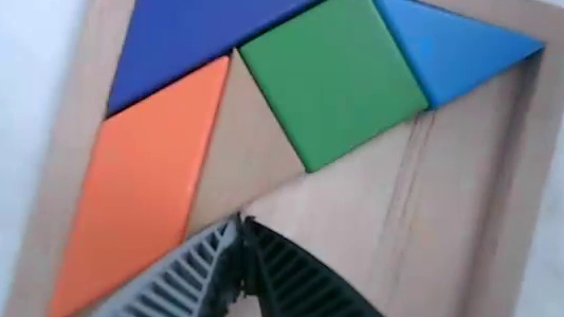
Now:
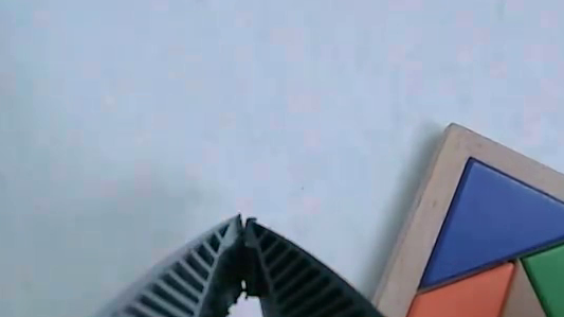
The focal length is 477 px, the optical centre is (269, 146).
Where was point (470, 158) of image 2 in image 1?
out of view
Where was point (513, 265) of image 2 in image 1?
[228, 57]
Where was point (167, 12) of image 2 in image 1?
out of view
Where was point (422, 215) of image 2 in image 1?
[100, 13]
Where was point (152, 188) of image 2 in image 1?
out of view
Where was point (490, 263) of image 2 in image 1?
[195, 61]
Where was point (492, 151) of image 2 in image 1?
out of view
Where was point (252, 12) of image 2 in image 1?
out of view
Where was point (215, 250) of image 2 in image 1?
on the gripper
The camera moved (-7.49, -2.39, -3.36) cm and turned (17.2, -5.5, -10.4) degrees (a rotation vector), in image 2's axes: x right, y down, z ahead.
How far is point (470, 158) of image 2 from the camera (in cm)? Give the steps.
In image 1: out of view, so can't triangulate
Depth by eye ≈ 16.0 cm
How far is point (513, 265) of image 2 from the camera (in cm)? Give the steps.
In image 1: (228, 57)
Lens distortion: small
Without the rotation = (228, 57) rotated by (-17.2, 5.5, 10.4) degrees = (278, 199)
Parallax in x = 278 − 513 = -235 px
Pixels from centre = 278 − 269 = 9 px
Depth = (focal length × move right − pixels from centre × move ahead) / parallax = (477 × (-7.49) − 9 × (-3.36)) / (-235) = (-3572.73 − (-30.24)) / (-235) = -3542.49 / (-235) = 15.1 cm
